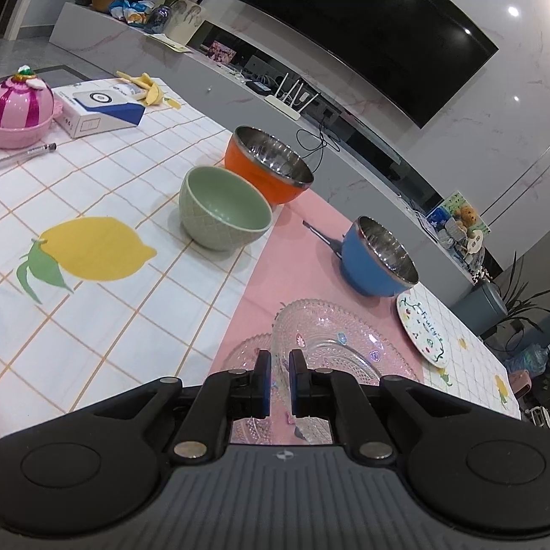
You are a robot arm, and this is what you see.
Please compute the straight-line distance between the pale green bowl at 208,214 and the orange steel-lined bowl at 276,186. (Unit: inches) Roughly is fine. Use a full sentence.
The distance separating the pale green bowl at 208,214 and the orange steel-lined bowl at 276,186 is roughly 5 inches.
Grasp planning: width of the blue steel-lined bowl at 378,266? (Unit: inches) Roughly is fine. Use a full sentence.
From the image, the width of the blue steel-lined bowl at 378,266 is estimated at 4 inches.
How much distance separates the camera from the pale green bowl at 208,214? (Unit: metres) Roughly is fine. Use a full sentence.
The depth of the pale green bowl at 208,214 is 0.26 metres.
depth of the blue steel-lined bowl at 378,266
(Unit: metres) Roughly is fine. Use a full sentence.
The depth of the blue steel-lined bowl at 378,266 is 0.39 metres.
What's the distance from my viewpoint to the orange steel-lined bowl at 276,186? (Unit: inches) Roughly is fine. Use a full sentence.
The camera is separated from the orange steel-lined bowl at 276,186 by 14 inches.
